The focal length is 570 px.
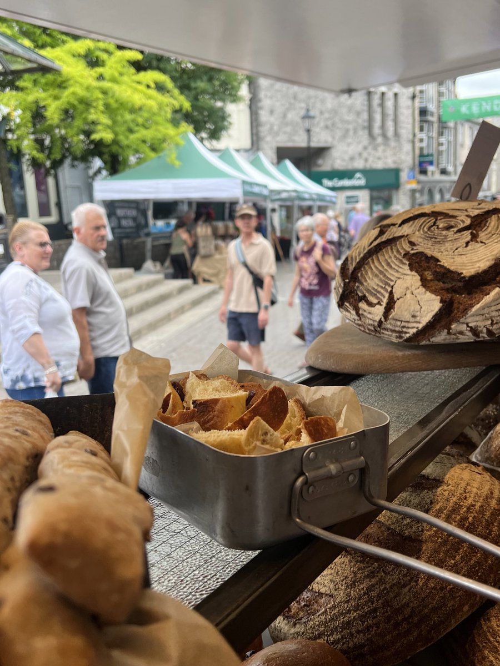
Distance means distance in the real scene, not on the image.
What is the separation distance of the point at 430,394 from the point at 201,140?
65.5 feet

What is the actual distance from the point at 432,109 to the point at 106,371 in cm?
3232

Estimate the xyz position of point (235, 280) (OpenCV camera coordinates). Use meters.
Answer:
(-0.14, -0.52, 5.60)

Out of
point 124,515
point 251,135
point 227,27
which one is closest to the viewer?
point 124,515

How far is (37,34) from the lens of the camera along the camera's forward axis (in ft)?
38.5

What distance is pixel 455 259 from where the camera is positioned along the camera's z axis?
1.47 meters

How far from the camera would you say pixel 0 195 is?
11766 millimetres

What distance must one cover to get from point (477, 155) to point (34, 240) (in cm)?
277

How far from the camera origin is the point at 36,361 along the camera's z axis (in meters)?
3.44

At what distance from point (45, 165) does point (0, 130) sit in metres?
1.44

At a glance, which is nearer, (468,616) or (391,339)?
(468,616)

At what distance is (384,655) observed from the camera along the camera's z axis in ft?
3.52

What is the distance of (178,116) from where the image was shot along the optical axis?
16969mm

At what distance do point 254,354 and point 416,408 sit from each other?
4451 mm

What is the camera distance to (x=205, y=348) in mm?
7914

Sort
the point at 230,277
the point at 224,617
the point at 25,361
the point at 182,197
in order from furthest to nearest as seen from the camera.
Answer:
the point at 182,197
the point at 230,277
the point at 25,361
the point at 224,617

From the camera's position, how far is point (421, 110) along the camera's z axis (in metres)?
30.8

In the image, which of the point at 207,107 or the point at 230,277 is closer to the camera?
the point at 230,277

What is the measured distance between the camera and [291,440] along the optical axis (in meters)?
0.79

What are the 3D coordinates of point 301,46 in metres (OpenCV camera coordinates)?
(0.21, -1.15, 2.27)

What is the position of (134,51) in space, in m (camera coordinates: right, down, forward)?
(-2.53, -6.17, 12.38)

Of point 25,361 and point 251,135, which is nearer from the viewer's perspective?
point 25,361

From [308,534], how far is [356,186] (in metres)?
29.6
